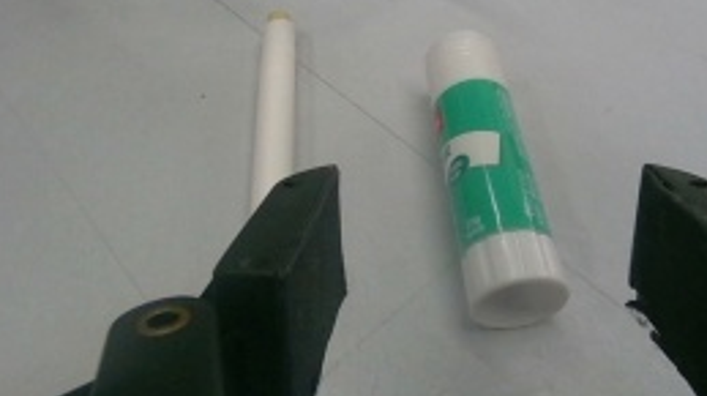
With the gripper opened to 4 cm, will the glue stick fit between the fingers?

yes

